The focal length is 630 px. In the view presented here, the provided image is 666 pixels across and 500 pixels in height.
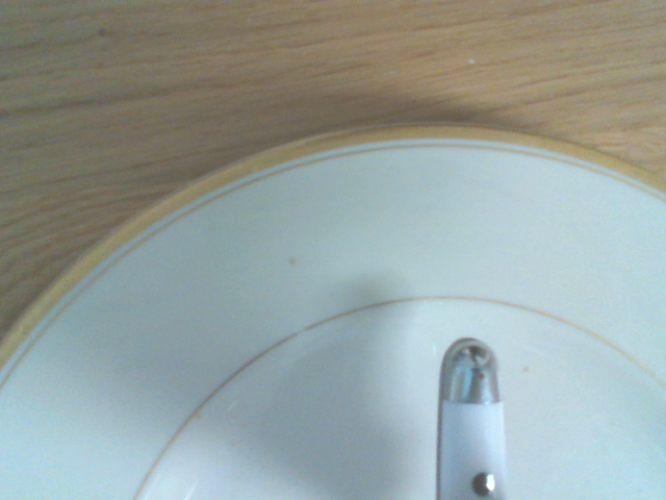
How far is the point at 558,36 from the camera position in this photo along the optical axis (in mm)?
180

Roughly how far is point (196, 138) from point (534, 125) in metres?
0.093

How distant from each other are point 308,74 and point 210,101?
27mm

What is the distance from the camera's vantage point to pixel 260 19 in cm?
17.0

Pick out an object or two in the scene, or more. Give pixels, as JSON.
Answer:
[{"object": "white plate", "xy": [260, 260]}]

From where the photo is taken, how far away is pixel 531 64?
0.179m

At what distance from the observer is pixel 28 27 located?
0.162 meters

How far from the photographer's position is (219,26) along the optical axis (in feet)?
0.552

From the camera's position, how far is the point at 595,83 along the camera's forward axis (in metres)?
0.181

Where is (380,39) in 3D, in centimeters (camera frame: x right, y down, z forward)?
(1.3, -5.6, 17.4)

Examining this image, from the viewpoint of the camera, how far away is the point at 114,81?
6.47 inches

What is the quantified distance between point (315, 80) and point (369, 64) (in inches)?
0.62

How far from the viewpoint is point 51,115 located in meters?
0.162

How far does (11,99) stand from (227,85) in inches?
2.12

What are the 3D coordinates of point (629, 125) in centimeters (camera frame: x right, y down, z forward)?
(8.4, -3.4, 18.2)
